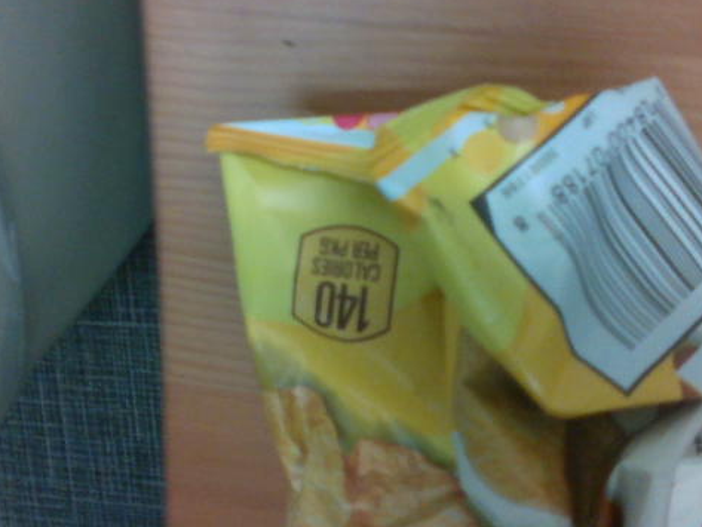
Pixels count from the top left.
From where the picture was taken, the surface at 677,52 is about 6.7 inches away.
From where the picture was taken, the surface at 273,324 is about 6.1 inches away.
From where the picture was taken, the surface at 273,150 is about 5.7 inches away.
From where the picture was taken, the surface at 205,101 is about 7.4 inches away.
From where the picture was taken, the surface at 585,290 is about 4.9 inches away.
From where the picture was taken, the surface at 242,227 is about 6.0 inches away.
